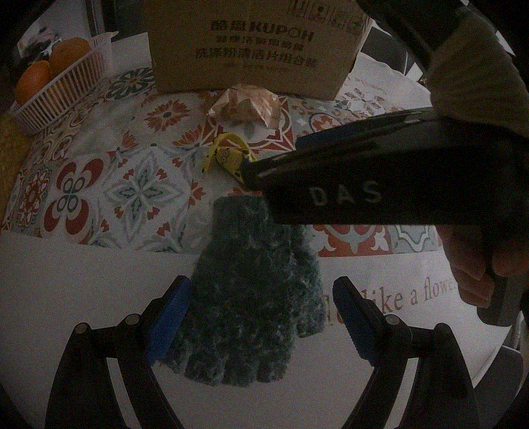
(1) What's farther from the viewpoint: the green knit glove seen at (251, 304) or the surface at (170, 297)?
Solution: The green knit glove seen at (251, 304)
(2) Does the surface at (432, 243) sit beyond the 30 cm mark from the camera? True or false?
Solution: False
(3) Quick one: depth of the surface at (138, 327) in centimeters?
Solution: 6.5 cm
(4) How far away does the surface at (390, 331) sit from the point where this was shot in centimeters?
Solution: 6.2 cm
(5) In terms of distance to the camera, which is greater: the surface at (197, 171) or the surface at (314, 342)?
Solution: The surface at (197, 171)
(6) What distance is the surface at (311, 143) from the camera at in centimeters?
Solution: 14.8 cm
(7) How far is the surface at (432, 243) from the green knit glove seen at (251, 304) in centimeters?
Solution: 22.8 cm
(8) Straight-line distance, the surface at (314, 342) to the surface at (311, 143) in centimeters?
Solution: 15.4 cm
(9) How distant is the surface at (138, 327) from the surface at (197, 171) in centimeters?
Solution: 13.4 cm
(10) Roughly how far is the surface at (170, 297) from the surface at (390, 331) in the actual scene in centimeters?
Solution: 10.1 cm
